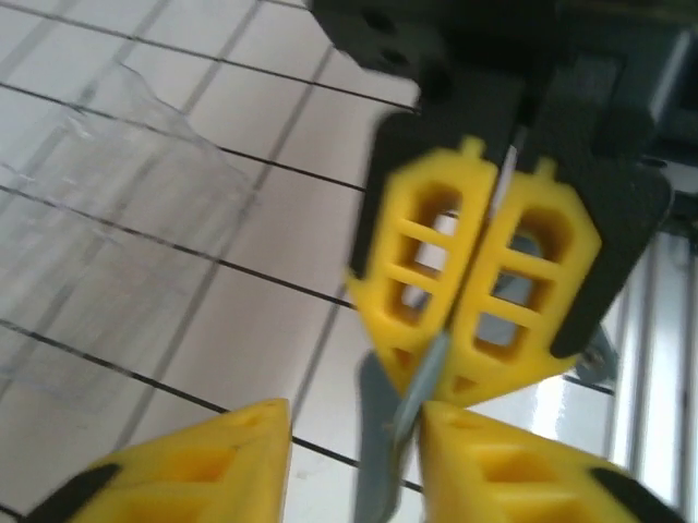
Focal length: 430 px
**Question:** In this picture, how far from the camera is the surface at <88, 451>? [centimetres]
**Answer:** 28.2

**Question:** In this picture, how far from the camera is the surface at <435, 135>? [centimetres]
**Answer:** 8.5

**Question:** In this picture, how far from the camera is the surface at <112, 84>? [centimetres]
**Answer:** 41.9

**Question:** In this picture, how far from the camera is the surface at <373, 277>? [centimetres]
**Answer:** 9.9

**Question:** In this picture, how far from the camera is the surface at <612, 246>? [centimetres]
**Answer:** 7.8

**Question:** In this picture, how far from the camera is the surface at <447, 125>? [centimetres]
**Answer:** 8.4

